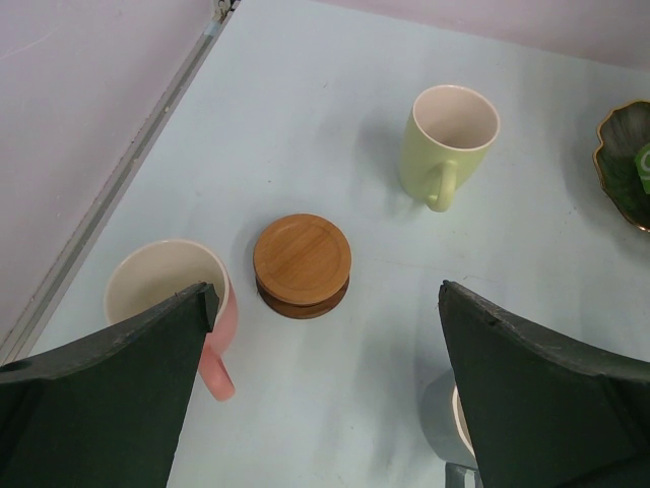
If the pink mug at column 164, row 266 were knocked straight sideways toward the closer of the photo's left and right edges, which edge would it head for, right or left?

left

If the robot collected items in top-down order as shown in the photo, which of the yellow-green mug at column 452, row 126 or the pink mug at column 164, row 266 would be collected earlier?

the yellow-green mug

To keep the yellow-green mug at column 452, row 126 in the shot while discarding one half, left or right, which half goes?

left

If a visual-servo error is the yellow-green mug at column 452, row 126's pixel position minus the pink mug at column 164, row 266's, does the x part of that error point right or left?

right

